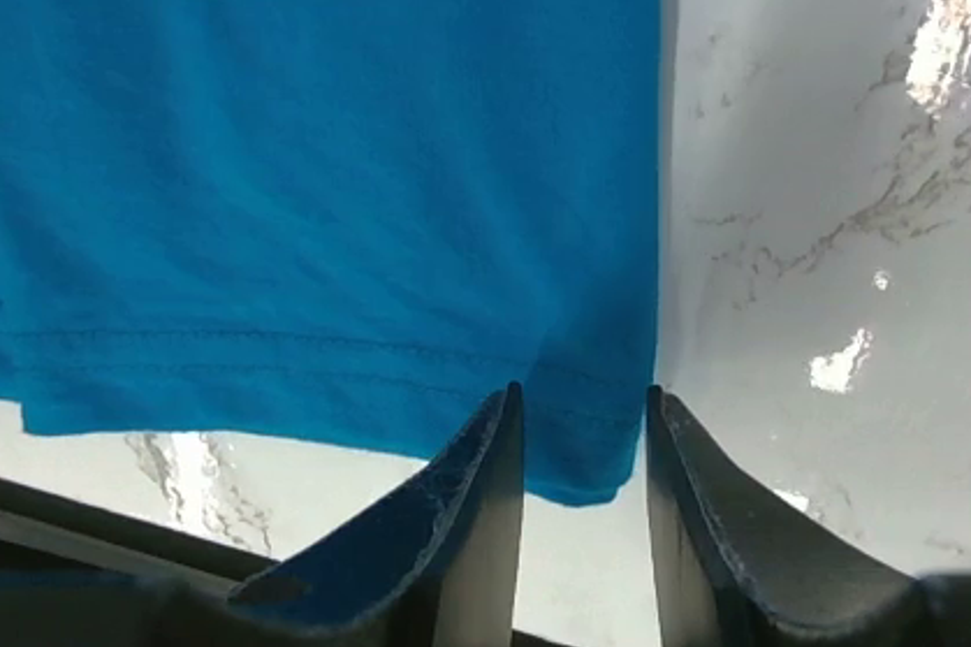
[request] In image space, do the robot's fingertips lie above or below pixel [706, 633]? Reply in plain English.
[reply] The robot's fingertips appear above pixel [706, 633] in the photo.
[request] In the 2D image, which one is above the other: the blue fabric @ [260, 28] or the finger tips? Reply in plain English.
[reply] In the 2D image, the blue fabric @ [260, 28] is above the finger tips.
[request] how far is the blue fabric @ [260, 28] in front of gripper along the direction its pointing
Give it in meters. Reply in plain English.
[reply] 0.048 metres in the pointing direction.
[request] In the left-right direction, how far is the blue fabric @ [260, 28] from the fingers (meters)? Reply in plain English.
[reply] 0.052 metres left to line up with the blue fabric @ [260, 28].
